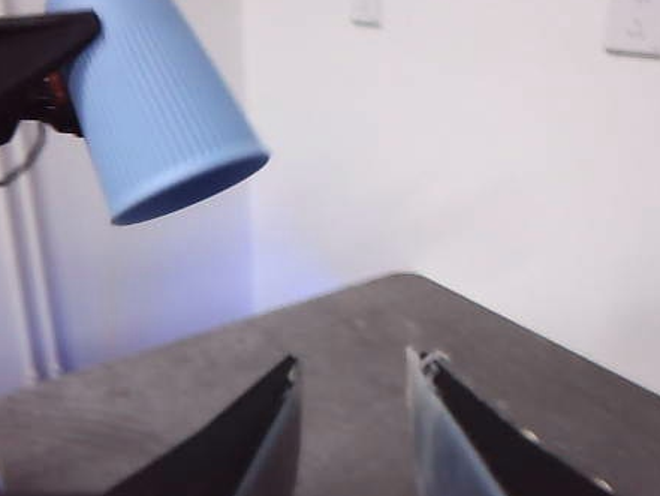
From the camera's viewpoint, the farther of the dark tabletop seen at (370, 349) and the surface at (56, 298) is the surface at (56, 298).
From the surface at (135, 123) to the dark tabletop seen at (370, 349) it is 80.2 cm.
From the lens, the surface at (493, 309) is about 114.4 cm away.
